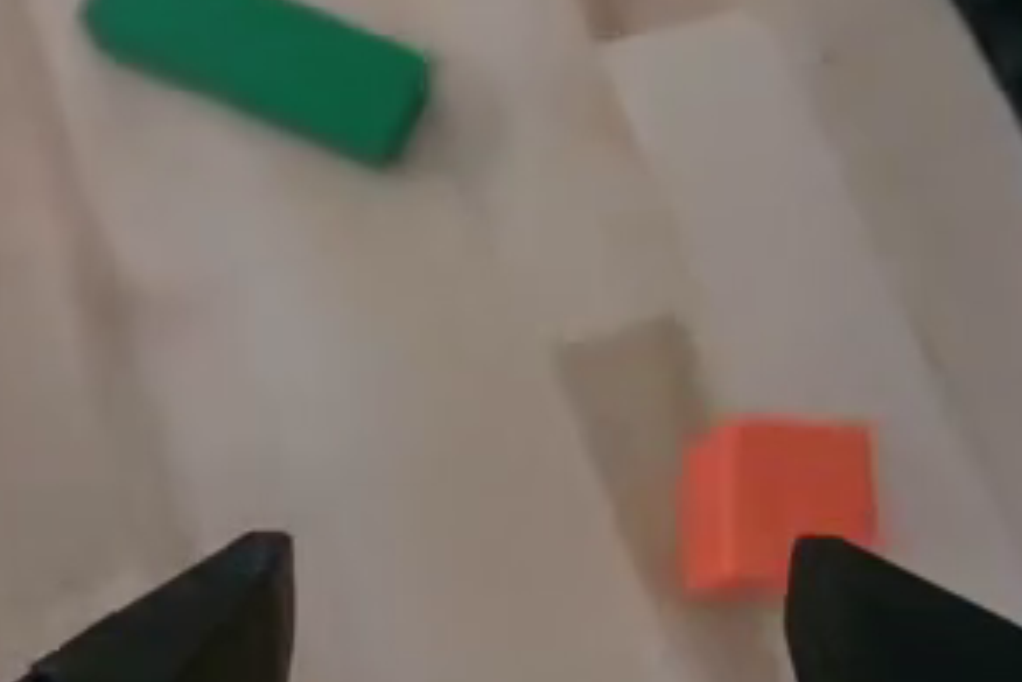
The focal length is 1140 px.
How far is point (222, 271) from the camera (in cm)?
24.2
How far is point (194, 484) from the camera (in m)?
0.228
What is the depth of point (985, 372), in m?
0.252
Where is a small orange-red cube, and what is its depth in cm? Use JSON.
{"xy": [775, 491], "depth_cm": 21.3}
